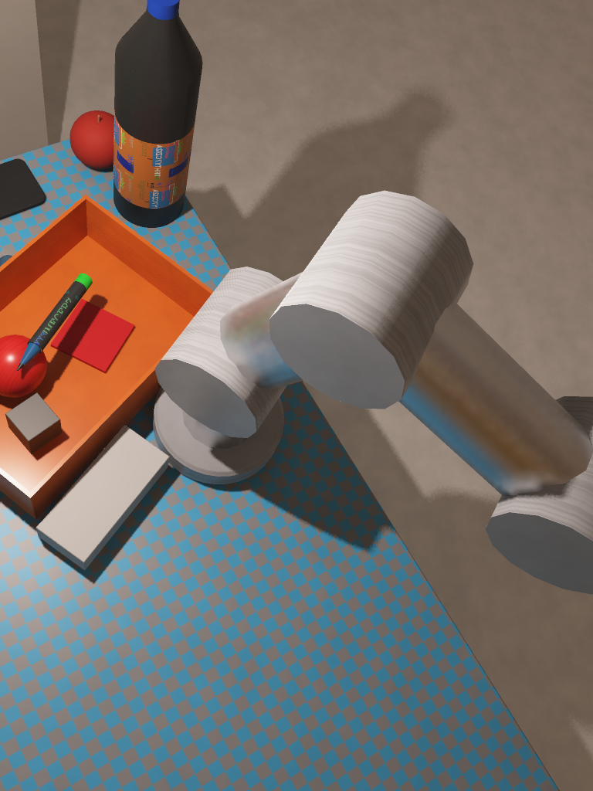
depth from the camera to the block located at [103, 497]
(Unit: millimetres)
approximately 868 mm
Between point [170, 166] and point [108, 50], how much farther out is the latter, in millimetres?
approximately 981 mm
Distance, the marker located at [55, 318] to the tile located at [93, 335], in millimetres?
approximately 78 mm
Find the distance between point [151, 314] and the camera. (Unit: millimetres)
approximately 1001 mm
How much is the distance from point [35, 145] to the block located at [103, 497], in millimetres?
approximately 977 mm
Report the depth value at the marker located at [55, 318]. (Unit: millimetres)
approximately 895 mm
